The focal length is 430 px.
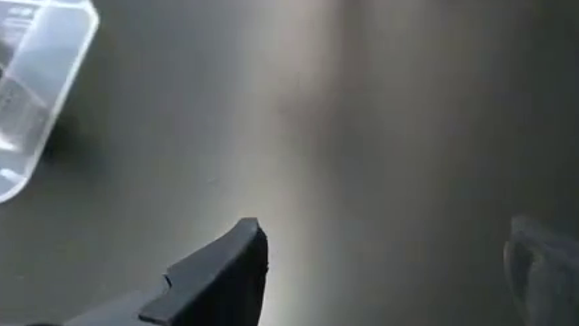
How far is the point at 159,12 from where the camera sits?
379 mm

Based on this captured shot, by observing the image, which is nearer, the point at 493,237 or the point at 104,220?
the point at 493,237

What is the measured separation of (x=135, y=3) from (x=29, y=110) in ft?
0.430

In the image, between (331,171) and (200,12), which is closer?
(331,171)

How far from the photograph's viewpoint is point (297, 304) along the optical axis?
0.266 m

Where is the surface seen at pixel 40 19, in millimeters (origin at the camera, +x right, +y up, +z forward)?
(-166, 97, 312)

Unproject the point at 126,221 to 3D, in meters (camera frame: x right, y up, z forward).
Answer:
(-0.108, -0.040, 0.303)

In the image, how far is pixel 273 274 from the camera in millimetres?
276

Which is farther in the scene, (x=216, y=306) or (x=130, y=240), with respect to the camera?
(x=130, y=240)

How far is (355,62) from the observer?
1.100 ft

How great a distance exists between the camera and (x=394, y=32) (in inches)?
13.53

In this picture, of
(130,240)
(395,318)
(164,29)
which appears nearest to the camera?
(395,318)

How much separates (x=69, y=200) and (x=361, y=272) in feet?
0.674

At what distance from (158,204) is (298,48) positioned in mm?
160

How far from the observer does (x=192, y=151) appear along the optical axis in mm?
319

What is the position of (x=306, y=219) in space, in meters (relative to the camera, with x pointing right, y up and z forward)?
(0.012, -0.038, 0.288)

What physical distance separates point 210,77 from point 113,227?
13.0 cm

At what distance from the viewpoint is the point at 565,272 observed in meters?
0.074

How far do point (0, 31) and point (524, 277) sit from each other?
42.6 centimetres

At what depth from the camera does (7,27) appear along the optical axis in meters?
0.380

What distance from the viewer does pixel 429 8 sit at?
0.350 m

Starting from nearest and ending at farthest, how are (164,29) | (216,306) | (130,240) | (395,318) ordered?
(216,306), (395,318), (130,240), (164,29)

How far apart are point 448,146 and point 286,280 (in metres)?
0.146
